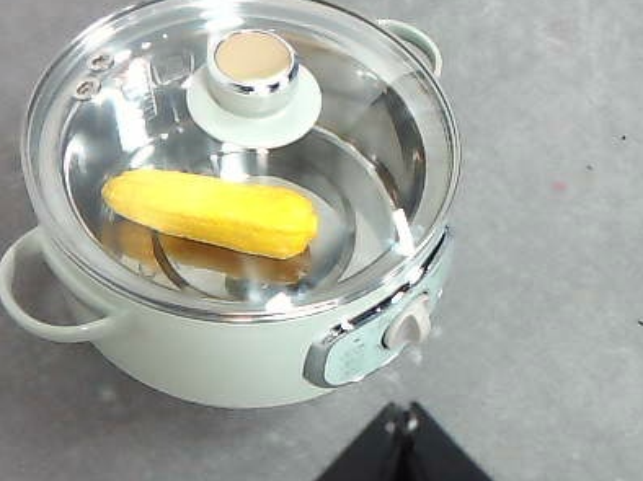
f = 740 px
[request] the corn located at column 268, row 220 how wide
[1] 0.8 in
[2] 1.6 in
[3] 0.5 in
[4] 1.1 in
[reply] 2
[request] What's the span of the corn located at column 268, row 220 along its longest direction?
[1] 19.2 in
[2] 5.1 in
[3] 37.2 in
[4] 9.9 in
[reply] 2
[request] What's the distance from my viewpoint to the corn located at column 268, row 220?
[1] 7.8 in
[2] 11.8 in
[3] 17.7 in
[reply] 3
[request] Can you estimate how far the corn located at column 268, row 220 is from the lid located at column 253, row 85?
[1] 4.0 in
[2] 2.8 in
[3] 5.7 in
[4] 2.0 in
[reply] 1
